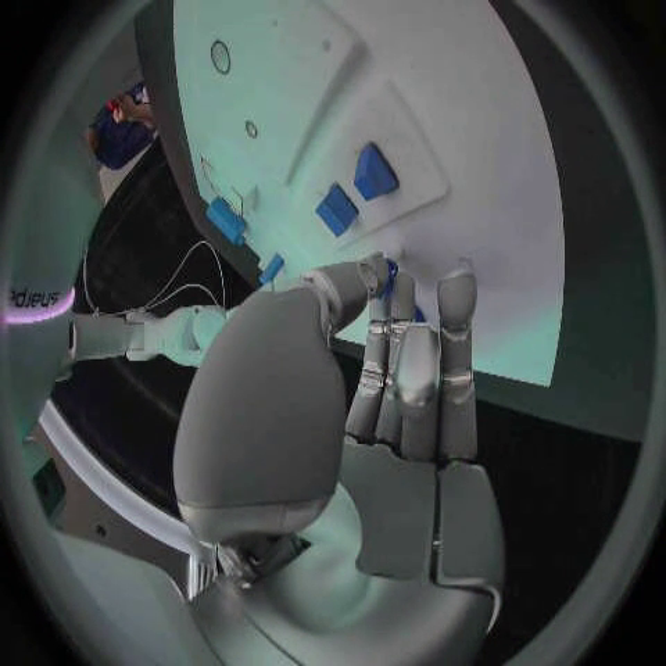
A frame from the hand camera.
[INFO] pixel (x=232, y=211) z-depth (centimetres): 23
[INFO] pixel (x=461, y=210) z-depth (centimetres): 8
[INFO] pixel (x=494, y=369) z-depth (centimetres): 14
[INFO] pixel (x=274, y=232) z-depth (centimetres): 22
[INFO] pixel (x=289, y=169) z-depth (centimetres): 12
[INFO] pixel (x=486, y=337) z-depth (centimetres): 13
